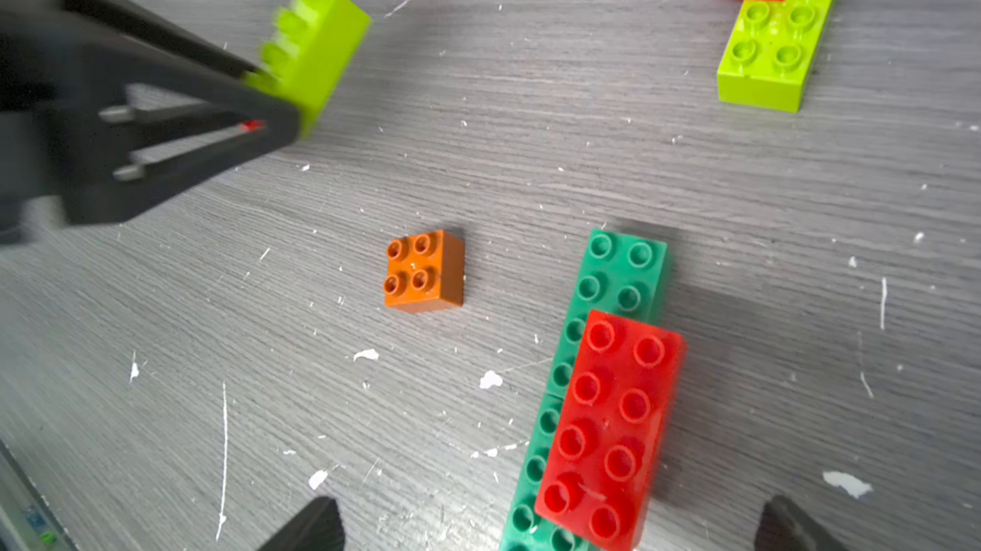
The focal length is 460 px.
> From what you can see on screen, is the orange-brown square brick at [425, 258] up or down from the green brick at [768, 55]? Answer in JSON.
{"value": "down"}
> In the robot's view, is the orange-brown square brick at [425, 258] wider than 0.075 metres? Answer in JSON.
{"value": false}
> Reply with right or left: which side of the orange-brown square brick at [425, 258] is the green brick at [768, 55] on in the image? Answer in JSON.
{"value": "right"}
